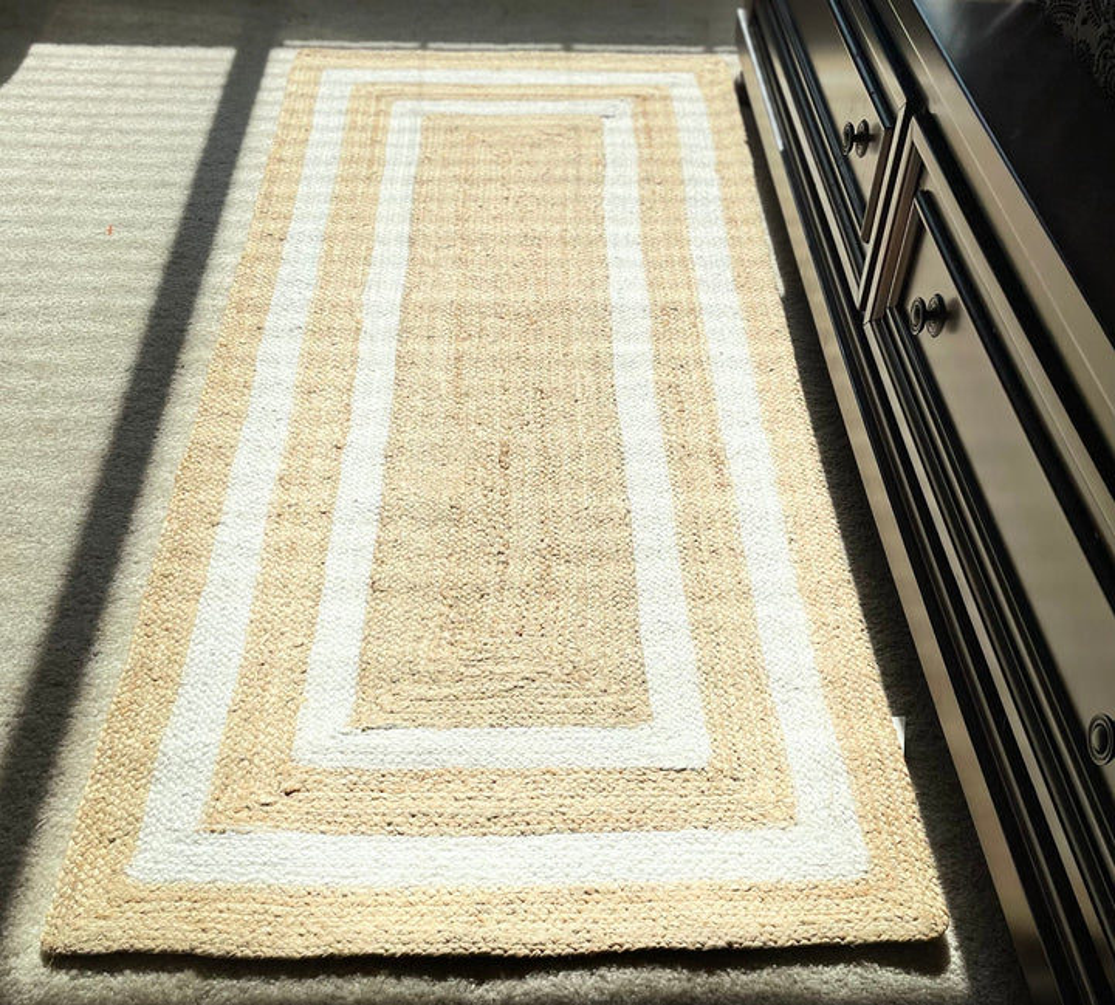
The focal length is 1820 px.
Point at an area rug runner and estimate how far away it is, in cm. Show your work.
Pixel: (502, 559)
Edges: (471, 950), (533, 58)
Span in the image = sqrt((533 - 471)^2 + (950 - 58)^2) = 894 px
Real span ≈ 95.0 cm
Depth = focal length * real span / span in the image = 1820 * 95.0 / 894 = 193.4 cm
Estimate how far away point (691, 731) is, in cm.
181.4
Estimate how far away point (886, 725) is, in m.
1.819
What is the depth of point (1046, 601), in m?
1.571
